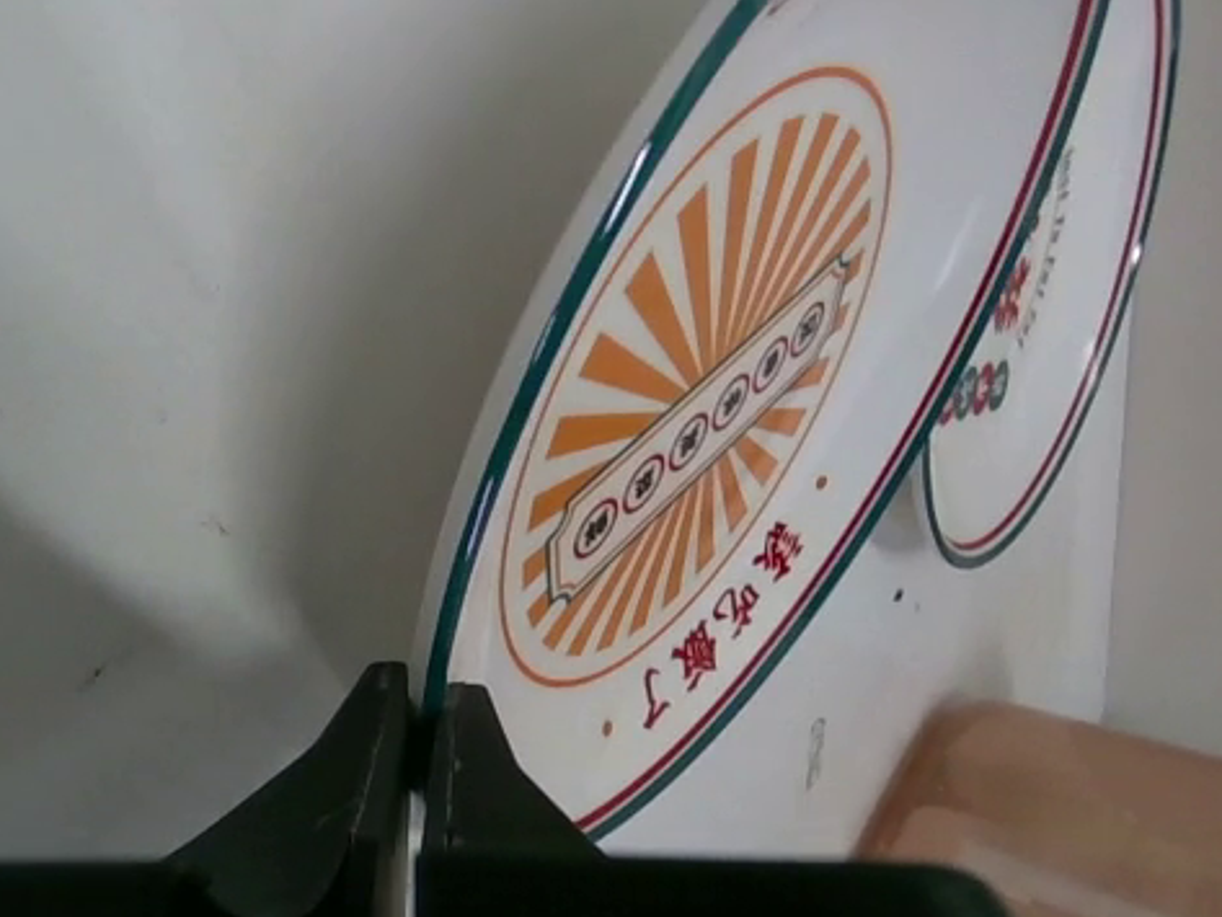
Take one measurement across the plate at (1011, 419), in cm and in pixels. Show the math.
Actual span ≈ 19.1 cm
Edge pixels: (953, 562), (1177, 7)
Apparent span = √((1177 − 953)² + (562 − 7)²) = 598 px
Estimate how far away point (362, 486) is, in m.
0.16
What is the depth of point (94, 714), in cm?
13.8
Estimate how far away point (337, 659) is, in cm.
16.8
